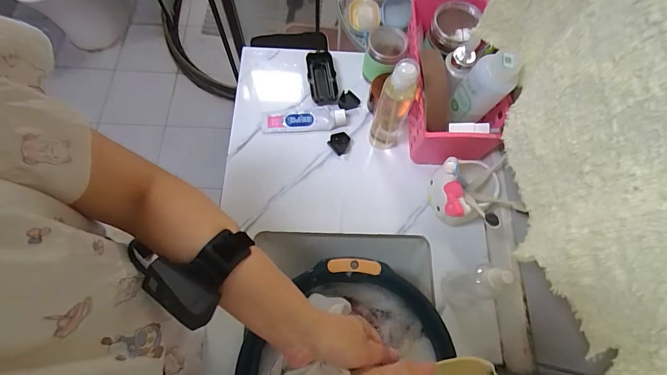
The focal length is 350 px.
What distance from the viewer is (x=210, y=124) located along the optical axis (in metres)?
1.67

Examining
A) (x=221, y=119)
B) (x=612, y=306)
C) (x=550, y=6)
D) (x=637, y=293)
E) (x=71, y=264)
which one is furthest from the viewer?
(x=221, y=119)

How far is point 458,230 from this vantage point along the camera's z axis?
23.47 inches

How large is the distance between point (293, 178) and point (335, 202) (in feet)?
0.28

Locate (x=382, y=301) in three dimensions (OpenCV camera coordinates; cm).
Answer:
(8.2, 18.9, 57.1)

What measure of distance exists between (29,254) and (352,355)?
26.6 cm

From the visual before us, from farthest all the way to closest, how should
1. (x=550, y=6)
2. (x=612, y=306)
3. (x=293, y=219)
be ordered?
(x=293, y=219) > (x=550, y=6) > (x=612, y=306)

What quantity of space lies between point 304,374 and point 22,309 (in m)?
0.24

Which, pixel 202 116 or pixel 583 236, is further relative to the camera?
pixel 202 116

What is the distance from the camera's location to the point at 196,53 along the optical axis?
172.1 cm

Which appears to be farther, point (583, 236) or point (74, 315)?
point (583, 236)

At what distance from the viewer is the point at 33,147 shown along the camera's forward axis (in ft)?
0.79

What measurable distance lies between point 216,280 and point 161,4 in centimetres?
196.2

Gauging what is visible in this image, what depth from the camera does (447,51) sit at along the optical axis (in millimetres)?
576

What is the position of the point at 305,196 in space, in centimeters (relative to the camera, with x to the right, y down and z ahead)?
(-4.8, 1.6, 60.2)

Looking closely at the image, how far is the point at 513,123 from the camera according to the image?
0.46m

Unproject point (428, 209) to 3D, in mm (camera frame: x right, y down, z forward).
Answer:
(167, 38, 607)

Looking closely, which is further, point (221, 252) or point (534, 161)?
point (534, 161)

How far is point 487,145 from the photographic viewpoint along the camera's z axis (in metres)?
0.54

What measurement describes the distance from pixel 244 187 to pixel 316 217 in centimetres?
13.5

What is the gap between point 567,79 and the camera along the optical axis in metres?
0.36

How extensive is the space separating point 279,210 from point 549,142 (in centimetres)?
40.4

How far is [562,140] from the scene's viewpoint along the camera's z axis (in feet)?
1.22
